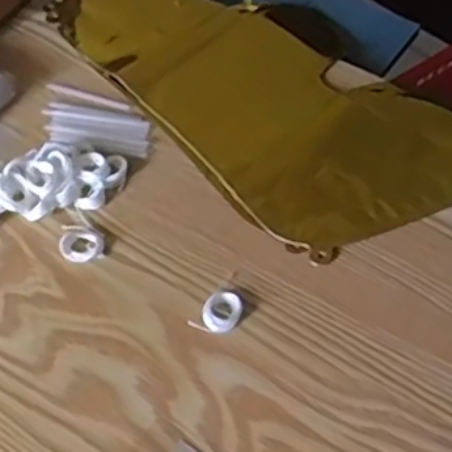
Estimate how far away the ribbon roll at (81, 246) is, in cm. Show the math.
Edge pixels: (58, 244), (105, 244)
True size ≈ 3.3 cm
Apparent size = 105 - 58 = 47 px
Focal length ≈ 770 px
Distance from the camera = focal length · true size / apparent size = 770 · 3.3 / 47 = 54.1 cm
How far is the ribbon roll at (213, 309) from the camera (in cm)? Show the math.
Edge pixels: (237, 293), (203, 331)
True size ≈ 3.4 cm
Apparent size = √((237 - 203)² + (331 - 293)²) = 51 px
Distance from the camera = focal length · true size / apparent size = 770 · 3.4 / 51 = 51.3 cm
